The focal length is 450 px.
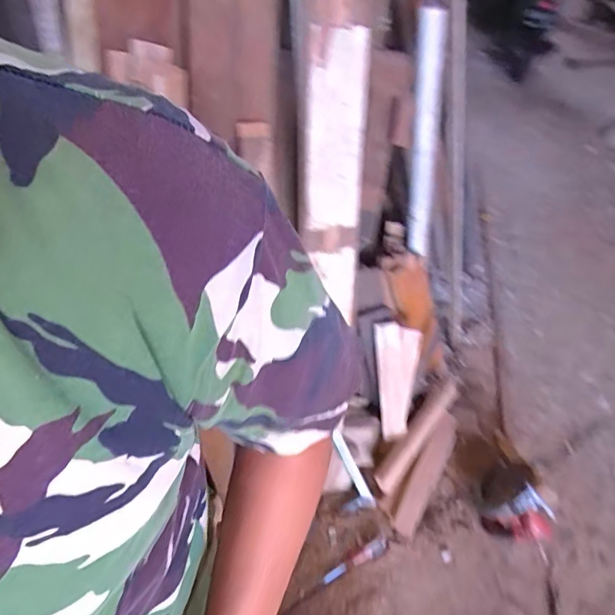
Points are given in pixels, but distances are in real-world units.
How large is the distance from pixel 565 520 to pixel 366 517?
604mm

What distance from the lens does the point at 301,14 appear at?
34.80 inches

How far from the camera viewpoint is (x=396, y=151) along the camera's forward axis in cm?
135.2

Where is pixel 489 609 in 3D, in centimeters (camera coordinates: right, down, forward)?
(48.7, 80.8, 120.6)

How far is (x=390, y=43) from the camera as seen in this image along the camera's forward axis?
131.5 cm

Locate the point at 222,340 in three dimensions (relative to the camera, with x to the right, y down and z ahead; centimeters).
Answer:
(-3.6, 1.4, 19.1)

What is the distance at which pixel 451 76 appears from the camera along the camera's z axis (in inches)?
43.76

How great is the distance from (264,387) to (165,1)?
1.020m

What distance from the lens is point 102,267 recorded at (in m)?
0.149

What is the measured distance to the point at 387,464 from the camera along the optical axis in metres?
1.392

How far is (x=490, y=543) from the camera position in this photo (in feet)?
4.265

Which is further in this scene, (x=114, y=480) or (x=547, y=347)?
(x=547, y=347)

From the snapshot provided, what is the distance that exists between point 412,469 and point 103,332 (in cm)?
141.2

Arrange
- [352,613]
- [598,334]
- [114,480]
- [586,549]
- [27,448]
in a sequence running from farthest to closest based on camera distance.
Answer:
[598,334] → [586,549] → [352,613] → [114,480] → [27,448]

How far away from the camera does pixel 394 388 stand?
1396 millimetres

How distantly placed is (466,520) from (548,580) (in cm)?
24.6

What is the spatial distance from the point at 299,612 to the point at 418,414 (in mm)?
672

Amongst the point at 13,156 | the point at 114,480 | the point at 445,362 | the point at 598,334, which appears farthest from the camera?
the point at 598,334

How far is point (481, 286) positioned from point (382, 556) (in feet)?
4.323

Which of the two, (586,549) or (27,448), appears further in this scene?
(586,549)

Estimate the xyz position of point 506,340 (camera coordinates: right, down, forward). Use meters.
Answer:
(0.852, 0.143, 1.927)

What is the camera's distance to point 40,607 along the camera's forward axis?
18.6 centimetres

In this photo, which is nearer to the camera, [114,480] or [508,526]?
[114,480]
